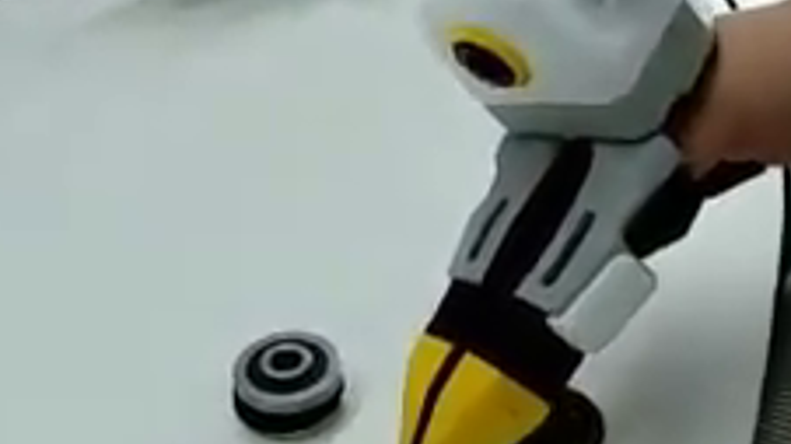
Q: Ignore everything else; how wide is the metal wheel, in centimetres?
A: 4.2 centimetres
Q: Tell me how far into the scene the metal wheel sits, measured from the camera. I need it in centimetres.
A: 26.8 centimetres
